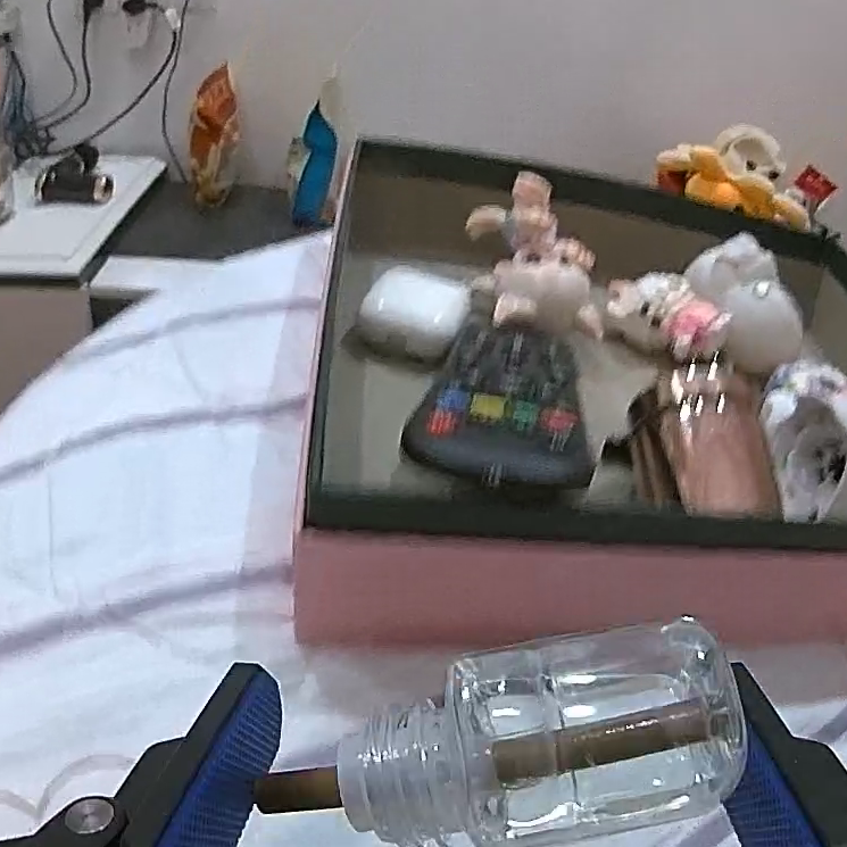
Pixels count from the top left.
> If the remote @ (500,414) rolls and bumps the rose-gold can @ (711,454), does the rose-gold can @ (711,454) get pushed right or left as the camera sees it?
Right.
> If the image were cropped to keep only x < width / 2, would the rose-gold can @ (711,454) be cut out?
Yes.
